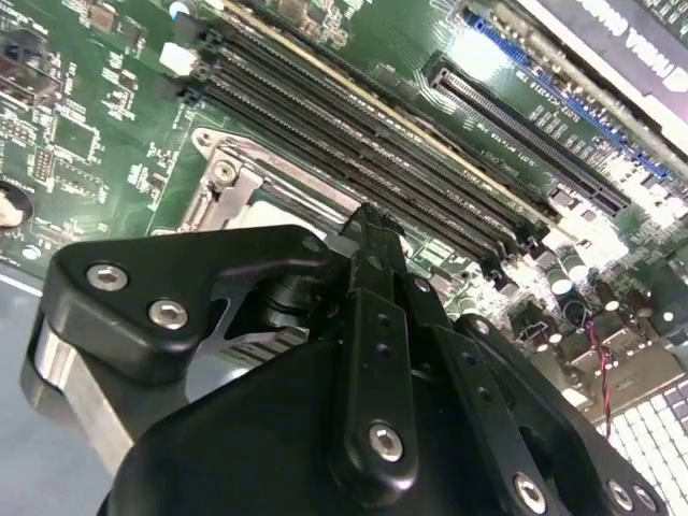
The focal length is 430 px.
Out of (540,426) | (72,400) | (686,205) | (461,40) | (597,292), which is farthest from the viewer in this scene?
(597,292)

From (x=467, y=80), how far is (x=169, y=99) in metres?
0.097

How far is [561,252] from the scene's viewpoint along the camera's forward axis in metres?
0.183

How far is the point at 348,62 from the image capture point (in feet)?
0.472

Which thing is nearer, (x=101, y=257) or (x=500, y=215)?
(x=101, y=257)

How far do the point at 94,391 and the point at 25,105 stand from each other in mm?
130

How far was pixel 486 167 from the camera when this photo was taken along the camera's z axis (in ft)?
0.534

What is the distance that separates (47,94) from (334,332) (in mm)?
141

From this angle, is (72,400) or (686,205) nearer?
(72,400)

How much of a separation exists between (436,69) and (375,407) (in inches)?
4.44

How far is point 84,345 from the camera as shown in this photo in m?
0.068

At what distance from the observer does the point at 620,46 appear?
0.074m

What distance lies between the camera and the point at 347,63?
0.144m

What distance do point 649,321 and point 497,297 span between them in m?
0.067

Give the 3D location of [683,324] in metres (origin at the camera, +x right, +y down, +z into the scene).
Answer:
(0.141, 0.028, 0.174)

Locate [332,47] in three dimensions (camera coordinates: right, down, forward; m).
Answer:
(-0.003, -0.069, 0.141)

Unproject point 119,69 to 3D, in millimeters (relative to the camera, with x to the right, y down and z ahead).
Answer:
(-79, -67, 151)

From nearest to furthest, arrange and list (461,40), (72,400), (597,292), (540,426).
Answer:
(72,400)
(540,426)
(461,40)
(597,292)

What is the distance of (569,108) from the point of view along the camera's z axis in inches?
5.79

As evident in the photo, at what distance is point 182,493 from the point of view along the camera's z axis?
0.051m

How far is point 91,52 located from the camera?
0.148m

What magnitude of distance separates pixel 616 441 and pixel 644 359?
0.125 feet
